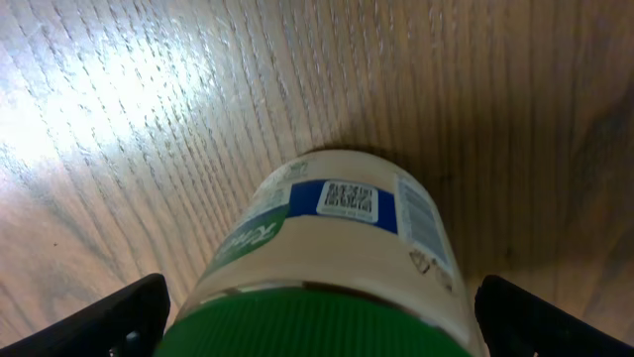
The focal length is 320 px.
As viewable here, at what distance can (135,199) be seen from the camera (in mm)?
123

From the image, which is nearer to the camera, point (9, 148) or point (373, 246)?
point (373, 246)

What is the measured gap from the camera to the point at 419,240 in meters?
0.073

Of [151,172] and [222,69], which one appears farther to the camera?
[151,172]

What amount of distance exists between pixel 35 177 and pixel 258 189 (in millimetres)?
93

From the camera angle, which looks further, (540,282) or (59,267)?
(59,267)

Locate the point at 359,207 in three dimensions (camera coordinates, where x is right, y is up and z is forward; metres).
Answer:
(0.009, -0.007, 0.074)

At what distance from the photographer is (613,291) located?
0.363 ft

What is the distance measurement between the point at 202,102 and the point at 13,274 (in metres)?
0.142

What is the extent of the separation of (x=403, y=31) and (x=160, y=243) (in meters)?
0.118

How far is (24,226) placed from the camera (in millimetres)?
138

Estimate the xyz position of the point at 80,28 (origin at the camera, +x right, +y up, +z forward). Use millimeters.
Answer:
(-71, 45, 95)

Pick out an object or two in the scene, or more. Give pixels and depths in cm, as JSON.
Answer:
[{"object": "jar", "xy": [341, 247], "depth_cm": 6.4}, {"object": "tabletop", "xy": [118, 118], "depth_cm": 10.7}]

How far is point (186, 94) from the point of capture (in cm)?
10.0

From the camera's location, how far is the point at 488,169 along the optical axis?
9.7cm

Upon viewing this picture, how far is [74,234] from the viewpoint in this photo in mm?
136

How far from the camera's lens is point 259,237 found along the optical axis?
0.071 metres

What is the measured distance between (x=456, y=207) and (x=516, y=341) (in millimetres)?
41
